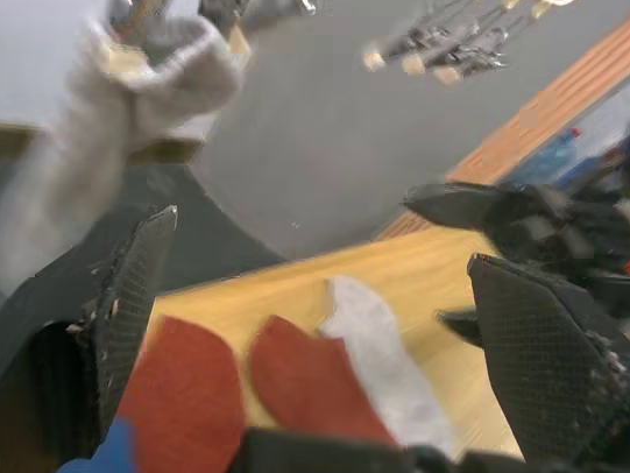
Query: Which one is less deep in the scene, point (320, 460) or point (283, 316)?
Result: point (320, 460)
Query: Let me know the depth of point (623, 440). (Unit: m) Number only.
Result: 0.066
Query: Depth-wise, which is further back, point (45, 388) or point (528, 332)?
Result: point (528, 332)
